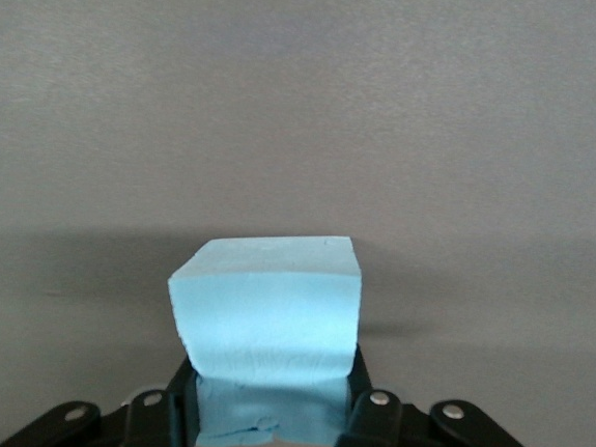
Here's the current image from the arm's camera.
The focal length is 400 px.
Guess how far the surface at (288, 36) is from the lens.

Depth: 17.2 centimetres.

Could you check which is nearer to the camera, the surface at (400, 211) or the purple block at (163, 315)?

I can't find the purple block in this picture.

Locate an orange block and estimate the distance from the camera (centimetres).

The camera can't see the orange block from here.

